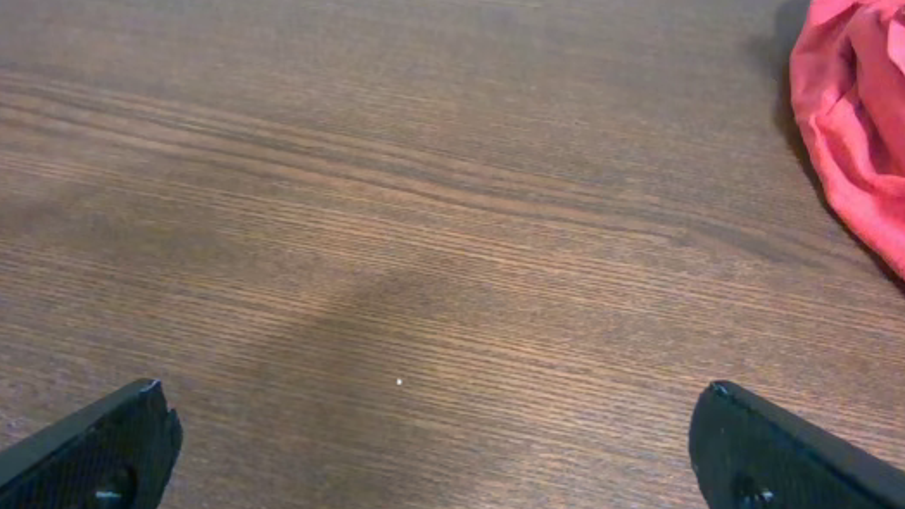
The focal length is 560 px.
the red garment seen at (892,50) lateral position vs fingertips: right 8.7 in
